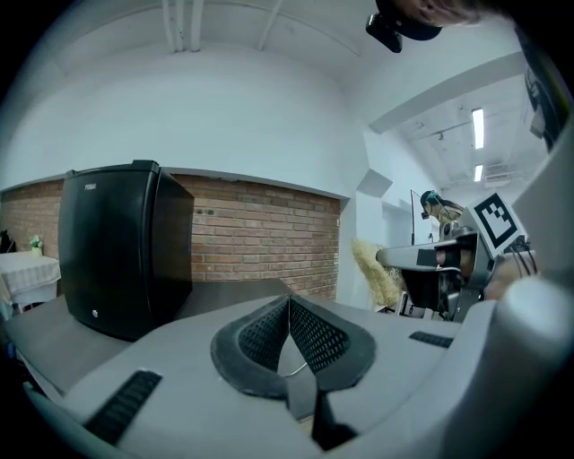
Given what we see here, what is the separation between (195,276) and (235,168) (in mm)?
709

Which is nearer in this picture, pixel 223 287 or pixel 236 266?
pixel 223 287

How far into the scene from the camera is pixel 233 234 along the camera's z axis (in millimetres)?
840

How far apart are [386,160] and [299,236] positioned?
113.5 cm

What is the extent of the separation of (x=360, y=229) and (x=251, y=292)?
957mm

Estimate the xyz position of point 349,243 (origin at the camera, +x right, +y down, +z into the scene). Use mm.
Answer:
(531, 130, 1100)

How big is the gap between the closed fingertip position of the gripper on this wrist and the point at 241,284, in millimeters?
781

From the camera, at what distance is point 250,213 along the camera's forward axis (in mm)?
891

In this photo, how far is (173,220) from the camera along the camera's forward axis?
366 millimetres

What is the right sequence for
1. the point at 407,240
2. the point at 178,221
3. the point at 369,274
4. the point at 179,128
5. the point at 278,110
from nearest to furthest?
the point at 369,274 → the point at 178,221 → the point at 179,128 → the point at 278,110 → the point at 407,240

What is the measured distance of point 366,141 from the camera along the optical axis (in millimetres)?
952

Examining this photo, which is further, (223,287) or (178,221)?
(223,287)

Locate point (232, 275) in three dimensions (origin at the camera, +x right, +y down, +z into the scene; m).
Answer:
(-0.359, 0.310, 0.821)

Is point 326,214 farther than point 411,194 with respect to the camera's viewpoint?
No

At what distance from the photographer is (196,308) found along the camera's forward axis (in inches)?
17.32

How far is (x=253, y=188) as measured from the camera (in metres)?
0.905

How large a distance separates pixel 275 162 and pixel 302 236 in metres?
0.573

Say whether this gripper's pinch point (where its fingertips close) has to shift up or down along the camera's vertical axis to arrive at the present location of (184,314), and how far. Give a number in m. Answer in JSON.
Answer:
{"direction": "down", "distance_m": 0.272}

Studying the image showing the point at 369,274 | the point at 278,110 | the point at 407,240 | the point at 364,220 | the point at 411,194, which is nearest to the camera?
the point at 369,274

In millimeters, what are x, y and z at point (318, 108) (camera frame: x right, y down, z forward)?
(297, -1142, 1022)

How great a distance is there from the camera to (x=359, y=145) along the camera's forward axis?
39.48 inches

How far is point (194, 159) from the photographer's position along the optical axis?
2.054 feet

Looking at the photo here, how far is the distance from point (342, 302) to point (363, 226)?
71.8 centimetres

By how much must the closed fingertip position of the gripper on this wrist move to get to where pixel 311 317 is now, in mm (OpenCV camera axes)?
(8, 7, -30)

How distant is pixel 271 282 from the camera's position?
33.24 inches

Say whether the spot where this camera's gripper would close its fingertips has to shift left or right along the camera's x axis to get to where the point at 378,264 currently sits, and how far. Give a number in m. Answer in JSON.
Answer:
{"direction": "right", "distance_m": 0.107}

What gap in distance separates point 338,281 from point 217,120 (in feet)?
5.167
